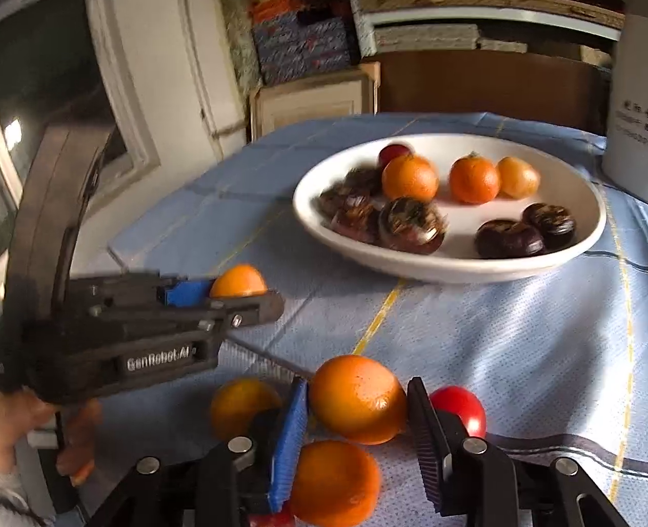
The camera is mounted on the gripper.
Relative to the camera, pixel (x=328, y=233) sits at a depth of 19.2 cm.
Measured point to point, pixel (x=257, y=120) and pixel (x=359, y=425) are 153.5 cm apart.
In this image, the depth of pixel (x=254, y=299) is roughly 17.0 cm.
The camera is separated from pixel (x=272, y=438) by 7.7 cm.
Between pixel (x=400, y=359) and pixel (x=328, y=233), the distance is 8.6 cm.
